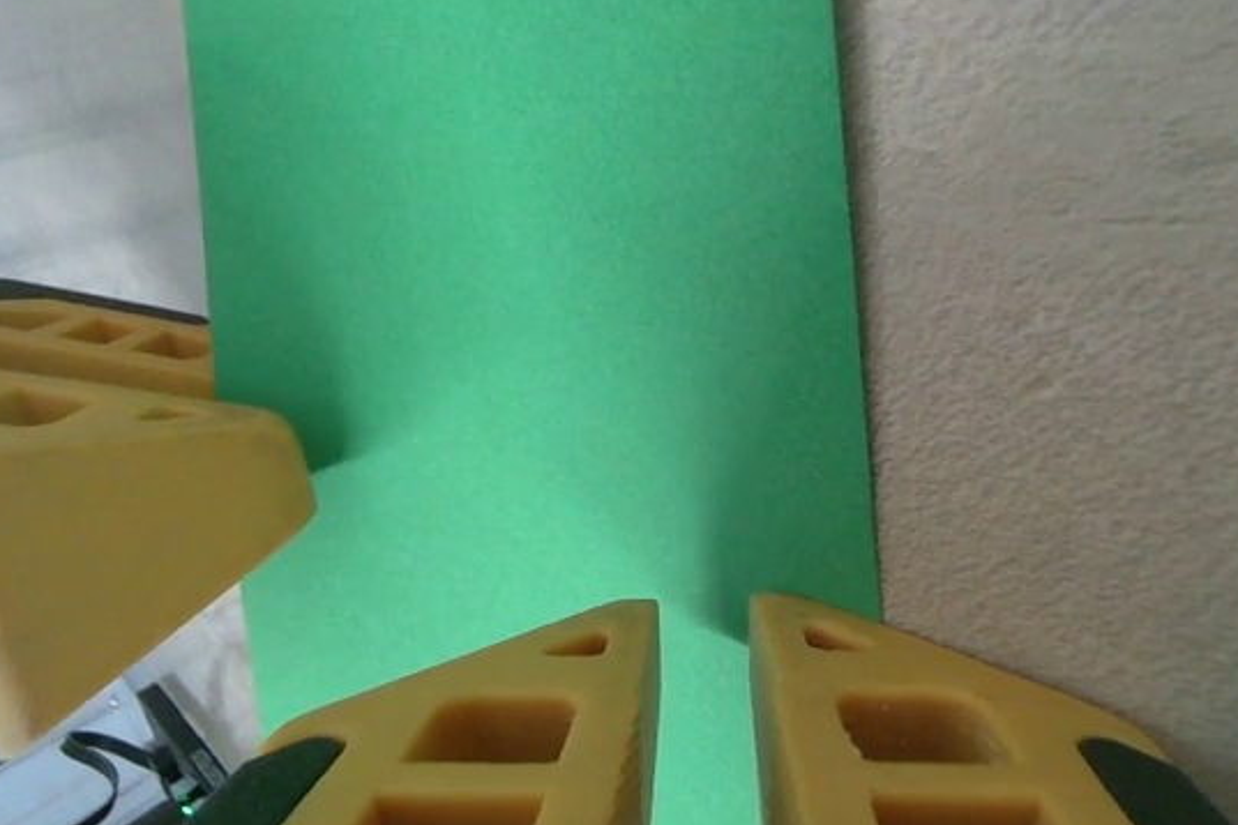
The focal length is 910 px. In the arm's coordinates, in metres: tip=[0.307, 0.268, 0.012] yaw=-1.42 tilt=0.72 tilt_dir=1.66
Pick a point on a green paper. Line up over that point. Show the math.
Green paper: pixel (510, 3)
Going straight down, the gripper lands at: (719, 630)
Error right in the picture ≈ -0.023 m
Error up in the picture ≈ 0.061 m
Picture right, in the arm's axes = (cos(yaw), sin(yaw)) = (cos(-1.42), sin(-1.42)) = (0.150, -0.989)
Picture up, in the arm's axes = (-sin(yaw), cos(yaw)) = (0.989, 0.150)
Move = error right × picture right + error up × picture up = -0.023 × (0.150, -0.989) + 0.061 × (0.989, 0.150) = (0.057, 0.032) m
New position = tip + move = (0.307, 0.268) + (0.057, 0.032) = (0.364, 0.300) m
Distance to move = √(0.057² + 0.032²) = 0.065 m
Lined up already (within 0.02 m)? 0.065 ≥ 0.02, so no
